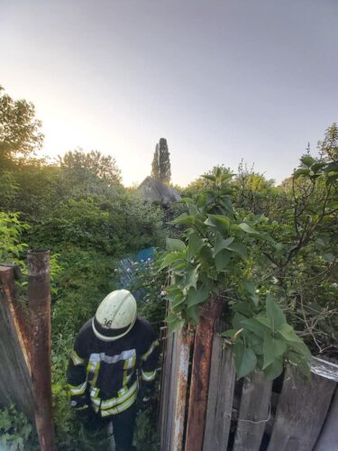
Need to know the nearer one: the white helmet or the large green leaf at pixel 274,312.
Going with the large green leaf.
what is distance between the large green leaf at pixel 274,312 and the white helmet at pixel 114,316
0.90 m
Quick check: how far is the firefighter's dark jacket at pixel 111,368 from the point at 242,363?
approx 0.99 m
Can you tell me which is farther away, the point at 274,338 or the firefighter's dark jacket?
The firefighter's dark jacket.
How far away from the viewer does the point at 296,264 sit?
About 1.55 m from the camera.
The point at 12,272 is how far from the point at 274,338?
Straight line: 1.25 m.
